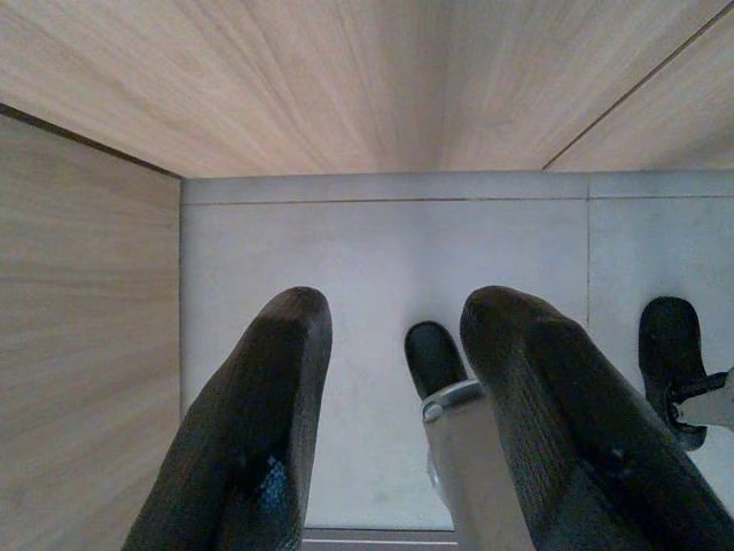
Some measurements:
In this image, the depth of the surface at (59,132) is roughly 43.9cm.
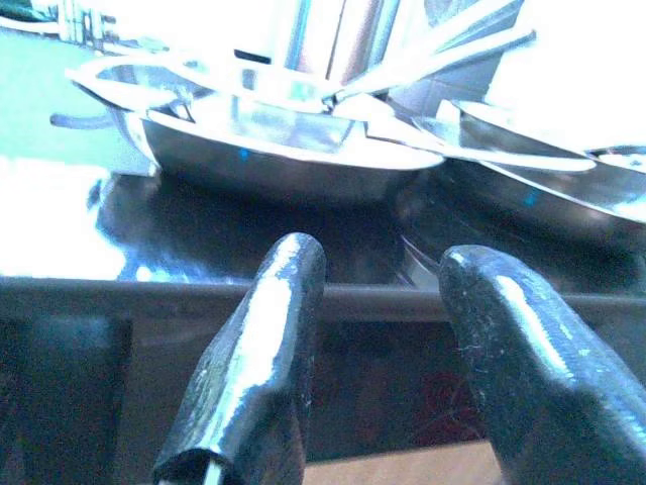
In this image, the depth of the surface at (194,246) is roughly 15.4cm.
